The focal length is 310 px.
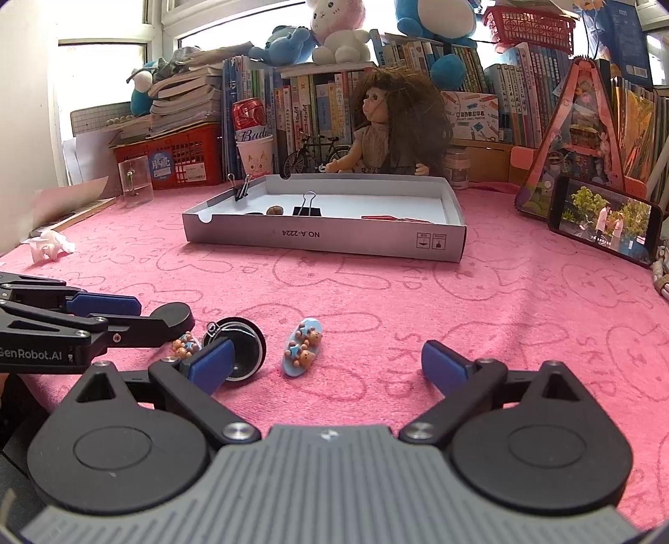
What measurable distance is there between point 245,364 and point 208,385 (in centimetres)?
5.3

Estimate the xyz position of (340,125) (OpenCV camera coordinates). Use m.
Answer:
(0.022, -0.304, 0.626)

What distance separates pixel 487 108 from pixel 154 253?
2.004ft

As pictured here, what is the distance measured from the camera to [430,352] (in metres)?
0.130

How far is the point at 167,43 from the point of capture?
77.3 centimetres

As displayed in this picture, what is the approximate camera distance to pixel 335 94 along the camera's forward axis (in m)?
0.600

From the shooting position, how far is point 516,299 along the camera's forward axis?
211mm

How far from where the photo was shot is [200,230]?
328mm

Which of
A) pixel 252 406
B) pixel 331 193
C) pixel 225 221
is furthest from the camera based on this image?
pixel 331 193

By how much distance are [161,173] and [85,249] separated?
42.5 centimetres

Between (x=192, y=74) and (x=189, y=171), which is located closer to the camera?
(x=192, y=74)

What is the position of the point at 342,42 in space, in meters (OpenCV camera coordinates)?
(0.027, -0.499, 0.566)

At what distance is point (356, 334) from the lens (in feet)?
0.631

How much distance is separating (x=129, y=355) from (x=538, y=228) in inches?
18.13

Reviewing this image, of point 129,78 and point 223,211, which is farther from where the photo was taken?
point 129,78

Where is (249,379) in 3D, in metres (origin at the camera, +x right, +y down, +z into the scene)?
(-0.043, 0.061, 0.157)

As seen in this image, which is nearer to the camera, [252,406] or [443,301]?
[252,406]

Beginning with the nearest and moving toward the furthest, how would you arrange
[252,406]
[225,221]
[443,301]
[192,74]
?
[252,406] → [443,301] → [225,221] → [192,74]

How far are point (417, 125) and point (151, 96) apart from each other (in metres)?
0.656

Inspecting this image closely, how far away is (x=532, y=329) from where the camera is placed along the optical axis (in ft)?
0.580

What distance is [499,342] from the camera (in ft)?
0.562

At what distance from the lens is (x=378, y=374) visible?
0.160 meters

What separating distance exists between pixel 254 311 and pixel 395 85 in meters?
0.422
